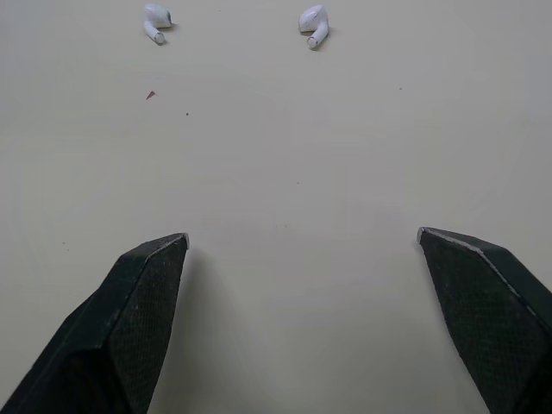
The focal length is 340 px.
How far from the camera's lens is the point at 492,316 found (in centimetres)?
6.8

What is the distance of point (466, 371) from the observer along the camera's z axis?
0.284 ft

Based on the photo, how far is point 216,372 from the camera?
0.089 metres

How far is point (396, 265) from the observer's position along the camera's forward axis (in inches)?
4.03

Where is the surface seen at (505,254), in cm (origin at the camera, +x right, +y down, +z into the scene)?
(5.0, 1.0, 7.2)

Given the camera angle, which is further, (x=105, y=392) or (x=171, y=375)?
(x=171, y=375)

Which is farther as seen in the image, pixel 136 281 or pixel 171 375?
pixel 171 375

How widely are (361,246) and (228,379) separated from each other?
0.055 m

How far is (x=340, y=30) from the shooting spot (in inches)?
7.13

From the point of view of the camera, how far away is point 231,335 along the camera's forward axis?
0.309 ft

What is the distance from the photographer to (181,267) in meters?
0.090

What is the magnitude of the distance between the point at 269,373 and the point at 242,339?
12 mm

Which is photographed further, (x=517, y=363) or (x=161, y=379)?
(x=161, y=379)

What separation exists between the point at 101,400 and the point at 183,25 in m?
0.200

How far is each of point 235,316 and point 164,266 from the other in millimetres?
27

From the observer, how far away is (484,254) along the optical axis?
0.072 m

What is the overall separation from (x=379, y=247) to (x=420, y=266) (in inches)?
0.52

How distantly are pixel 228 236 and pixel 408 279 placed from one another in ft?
0.191

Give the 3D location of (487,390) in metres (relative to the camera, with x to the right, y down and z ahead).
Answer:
(0.044, 0.038, 0.069)

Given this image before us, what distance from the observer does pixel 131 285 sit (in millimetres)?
66

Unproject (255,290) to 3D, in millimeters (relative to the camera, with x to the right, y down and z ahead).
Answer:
(-6, 25, 101)
